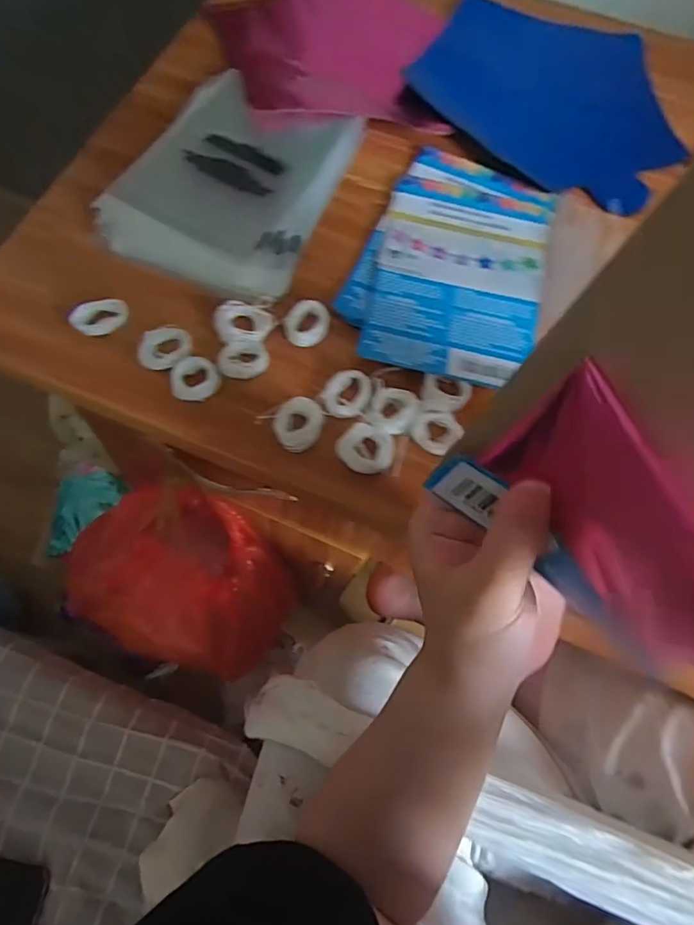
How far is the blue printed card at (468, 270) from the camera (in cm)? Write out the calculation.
Edges: (476, 165), (438, 376)
True span ~ 15.4 cm
Apparent span = sqrt((476 - 438)**2 + (376 - 165)**2) = 214 px
Focal length ~ 520 px
Distance = focal length * true span / apparent span = 520 * 15.4 / 214 = 37.4 cm
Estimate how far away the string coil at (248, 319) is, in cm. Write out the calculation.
Edges: (212, 321), (275, 321)
True span ~ 4.3 cm
Apparent span = 275 - 212 = 63 px
Distance = focal length * true span / apparent span = 520 * 4.3 / 63 = 35.5 cm
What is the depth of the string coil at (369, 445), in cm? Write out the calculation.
Edges: (335, 448), (396, 448)
True span ~ 3.8 cm
Apparent span = 396 - 335 = 61 px
Distance = focal length * true span / apparent span = 520 * 3.8 / 61 = 32.4 cm
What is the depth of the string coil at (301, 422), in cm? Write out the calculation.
Edges: (298, 396), (298, 454)
True span ~ 3.6 cm
Apparent span = 454 - 396 = 58 px
Distance = focal length * true span / apparent span = 520 * 3.6 / 58 = 32.3 cm
